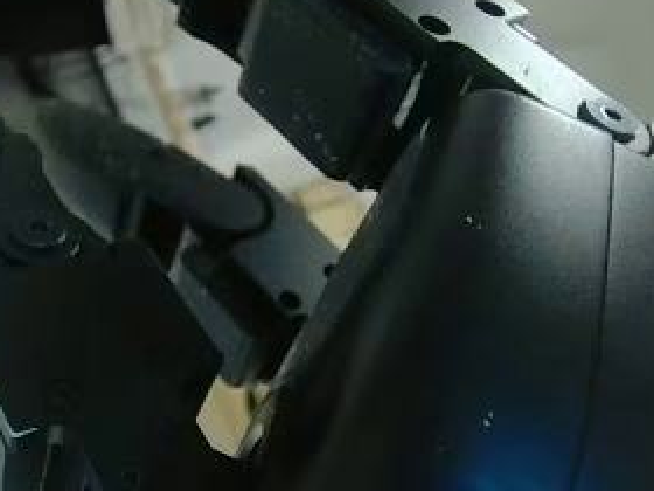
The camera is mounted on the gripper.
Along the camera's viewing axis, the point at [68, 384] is 6.9 cm out.
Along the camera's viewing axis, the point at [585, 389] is 6.0 cm out.
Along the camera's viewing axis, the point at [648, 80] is 260.8 cm out.
